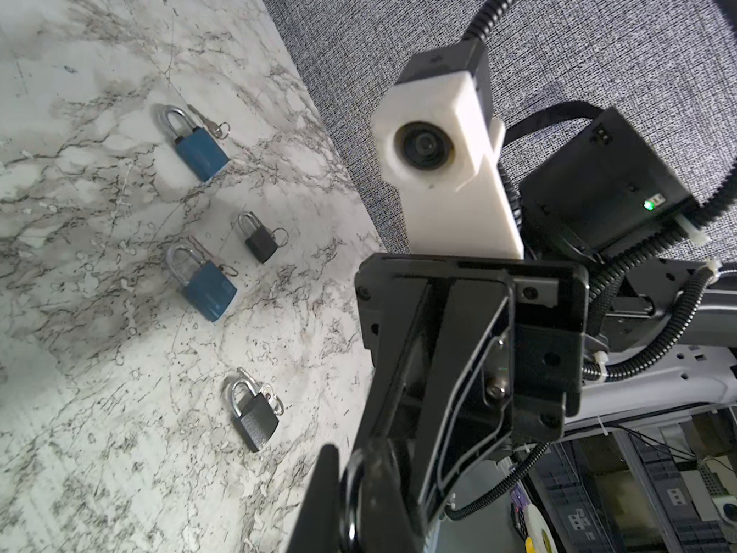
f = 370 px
Any idea how wide the black padlock at [256, 422] is in meters?
Answer: About 0.031 metres
Determine whether the blue padlock at [208, 291] is wider than 0.069 metres. True or false?
Answer: False
Measure the black padlock at [256, 422] to the blue padlock at [208, 291], straight line. Measure in meters.
Answer: About 0.102 metres
How long is the blue padlock at [208, 291] in meters?
Answer: About 0.064 metres
